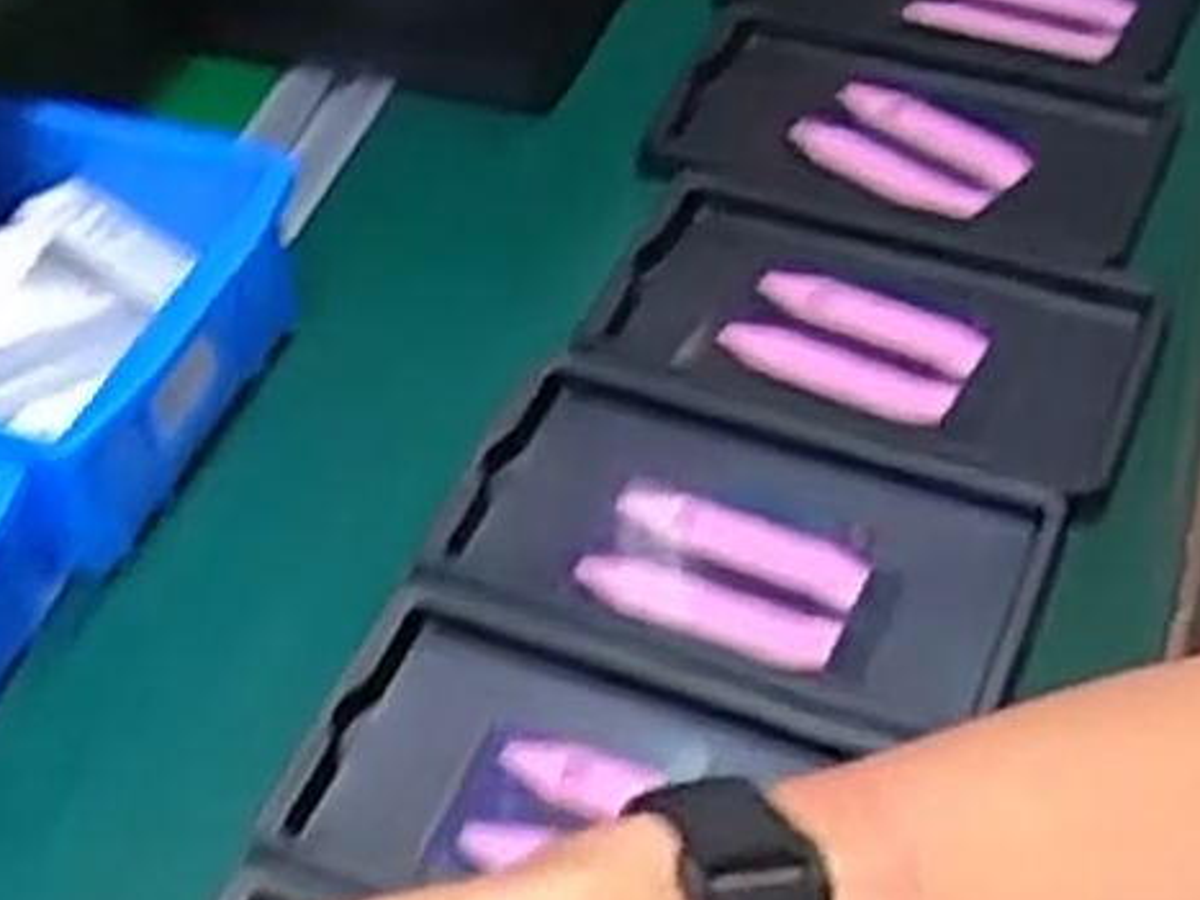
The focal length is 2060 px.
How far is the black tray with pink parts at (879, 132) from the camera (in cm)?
69.3
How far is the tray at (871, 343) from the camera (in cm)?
64.0
